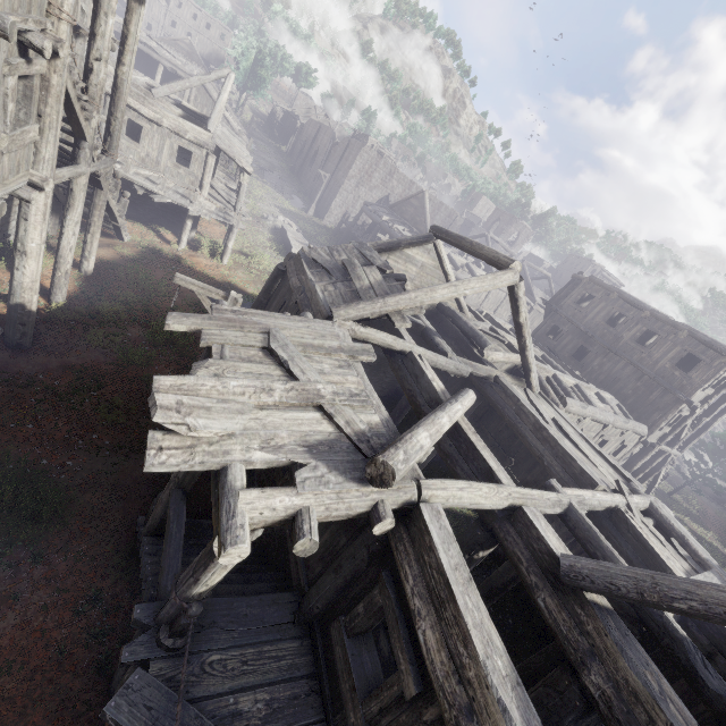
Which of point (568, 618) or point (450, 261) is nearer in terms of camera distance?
point (568, 618)

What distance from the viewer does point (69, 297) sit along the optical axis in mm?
12617

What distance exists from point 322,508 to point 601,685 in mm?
4343

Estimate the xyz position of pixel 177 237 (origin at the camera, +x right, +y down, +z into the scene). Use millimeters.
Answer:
(-10770, -7279, 21078)

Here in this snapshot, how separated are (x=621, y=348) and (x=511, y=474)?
13.5 m

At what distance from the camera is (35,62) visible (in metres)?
6.91

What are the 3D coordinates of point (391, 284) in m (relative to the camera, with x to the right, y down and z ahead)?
(0.82, -2.24, 10.32)

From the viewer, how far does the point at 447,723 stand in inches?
146

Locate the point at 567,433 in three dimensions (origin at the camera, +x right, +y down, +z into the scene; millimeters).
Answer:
(6165, 2135, 10930)

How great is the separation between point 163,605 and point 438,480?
435 centimetres

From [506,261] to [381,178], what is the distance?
3606 cm

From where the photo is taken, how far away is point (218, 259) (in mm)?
20188

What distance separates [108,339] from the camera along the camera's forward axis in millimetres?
12047

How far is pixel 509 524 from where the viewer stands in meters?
6.39

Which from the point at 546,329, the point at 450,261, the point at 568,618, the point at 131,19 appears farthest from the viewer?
the point at 450,261

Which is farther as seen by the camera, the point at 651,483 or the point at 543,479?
the point at 651,483

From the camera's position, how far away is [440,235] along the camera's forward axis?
1315 centimetres

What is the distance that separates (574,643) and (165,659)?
557 cm

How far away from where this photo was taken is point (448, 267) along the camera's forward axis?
14461mm

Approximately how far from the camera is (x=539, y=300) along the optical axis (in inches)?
1587

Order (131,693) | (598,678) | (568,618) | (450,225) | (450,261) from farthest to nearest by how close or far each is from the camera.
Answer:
(450,225)
(450,261)
(568,618)
(598,678)
(131,693)

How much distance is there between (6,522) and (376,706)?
769cm

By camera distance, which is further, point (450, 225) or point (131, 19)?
point (450, 225)
